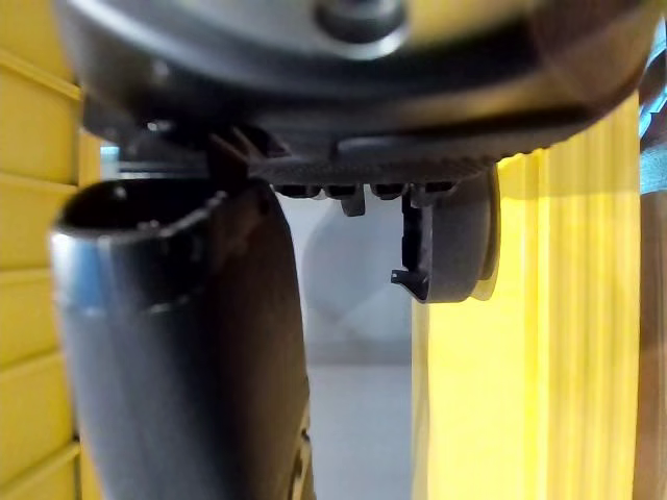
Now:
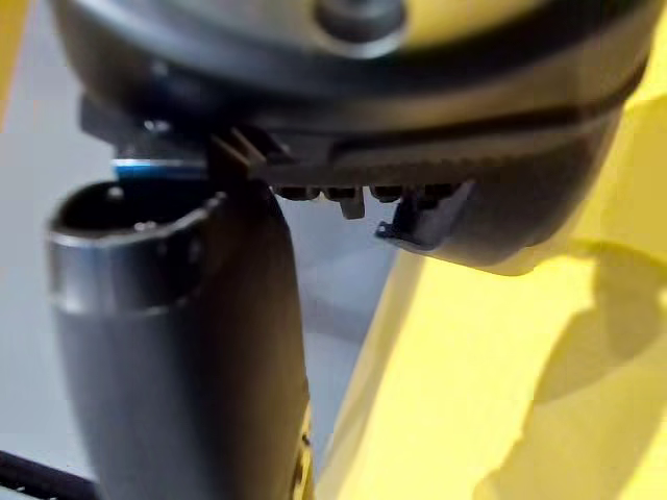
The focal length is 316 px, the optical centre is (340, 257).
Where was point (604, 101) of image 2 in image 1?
on the gripper
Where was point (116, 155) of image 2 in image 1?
on the gripper
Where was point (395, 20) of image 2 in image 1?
on the gripper
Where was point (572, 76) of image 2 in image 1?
on the gripper
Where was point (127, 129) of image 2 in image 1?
on the gripper
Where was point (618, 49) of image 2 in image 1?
on the gripper
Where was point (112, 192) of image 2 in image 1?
on the gripper
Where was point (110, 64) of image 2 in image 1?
on the gripper
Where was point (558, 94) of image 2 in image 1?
on the gripper
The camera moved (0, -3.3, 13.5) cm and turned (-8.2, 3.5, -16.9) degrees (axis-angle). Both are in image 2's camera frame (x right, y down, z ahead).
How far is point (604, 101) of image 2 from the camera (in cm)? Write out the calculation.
Same point in image 1: it moves with the camera, so can't triangulate
Estimated depth ≈ 5.4 cm
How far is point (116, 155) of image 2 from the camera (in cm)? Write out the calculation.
Same point in image 1: it moves with the camera, so can't triangulate
Estimated depth ≈ 4.9 cm
